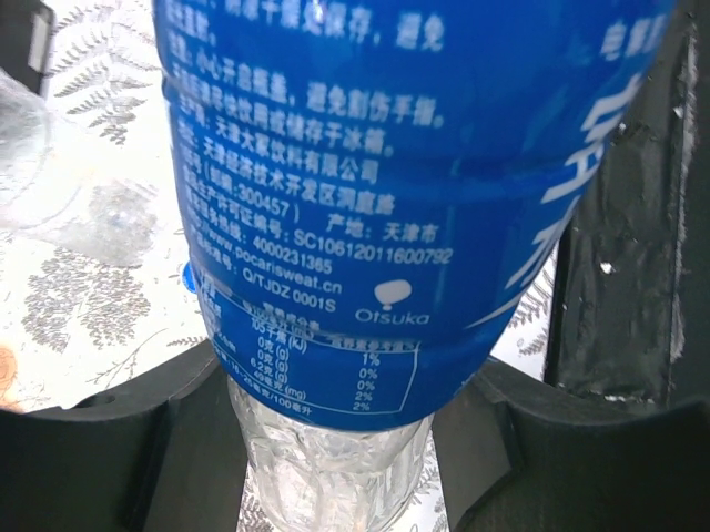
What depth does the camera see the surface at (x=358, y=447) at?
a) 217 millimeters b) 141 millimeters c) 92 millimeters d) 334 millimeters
c)
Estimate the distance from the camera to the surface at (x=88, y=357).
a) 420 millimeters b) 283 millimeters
b)
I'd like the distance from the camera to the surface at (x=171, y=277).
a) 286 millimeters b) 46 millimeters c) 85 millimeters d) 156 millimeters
a)
